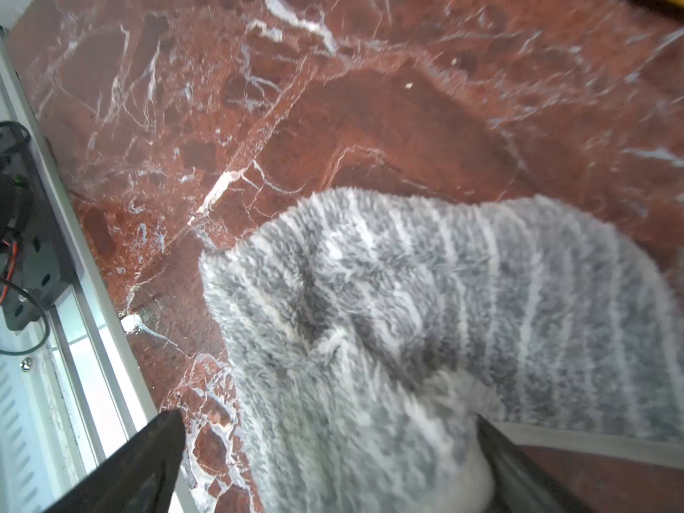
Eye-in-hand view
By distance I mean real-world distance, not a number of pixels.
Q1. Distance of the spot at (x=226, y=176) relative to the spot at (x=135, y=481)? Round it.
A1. 7 inches

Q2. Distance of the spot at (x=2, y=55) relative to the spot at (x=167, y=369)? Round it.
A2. 17 inches

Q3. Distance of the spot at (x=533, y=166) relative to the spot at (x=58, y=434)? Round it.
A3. 13 inches

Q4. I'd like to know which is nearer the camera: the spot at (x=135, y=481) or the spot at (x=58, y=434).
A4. The spot at (x=135, y=481)

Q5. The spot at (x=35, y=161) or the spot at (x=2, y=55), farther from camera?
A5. The spot at (x=2, y=55)

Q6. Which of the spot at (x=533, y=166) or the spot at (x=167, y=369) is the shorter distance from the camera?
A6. The spot at (x=533, y=166)

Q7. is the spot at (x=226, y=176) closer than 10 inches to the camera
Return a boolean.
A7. True

